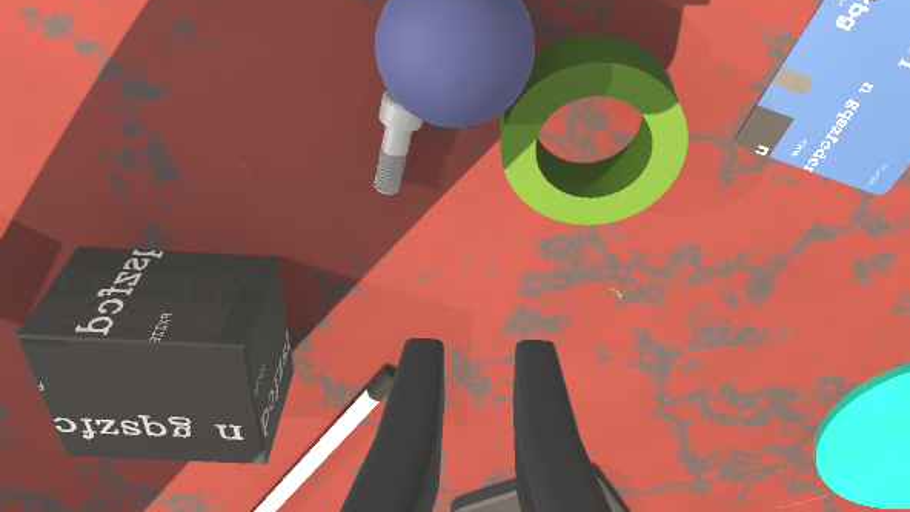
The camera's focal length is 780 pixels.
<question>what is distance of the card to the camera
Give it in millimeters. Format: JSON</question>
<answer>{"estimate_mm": 220}</answer>
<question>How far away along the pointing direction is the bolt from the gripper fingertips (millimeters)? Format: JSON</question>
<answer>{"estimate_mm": 123}</answer>
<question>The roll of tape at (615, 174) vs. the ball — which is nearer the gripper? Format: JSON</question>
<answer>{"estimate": "ball"}</answer>
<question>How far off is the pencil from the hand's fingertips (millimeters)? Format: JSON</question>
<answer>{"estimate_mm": 220}</answer>
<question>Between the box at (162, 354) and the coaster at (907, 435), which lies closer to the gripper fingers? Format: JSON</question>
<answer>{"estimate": "box"}</answer>
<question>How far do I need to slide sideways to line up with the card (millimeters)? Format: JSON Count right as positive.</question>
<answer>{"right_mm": 109}</answer>
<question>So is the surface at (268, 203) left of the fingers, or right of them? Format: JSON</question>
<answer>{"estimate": "left"}</answer>
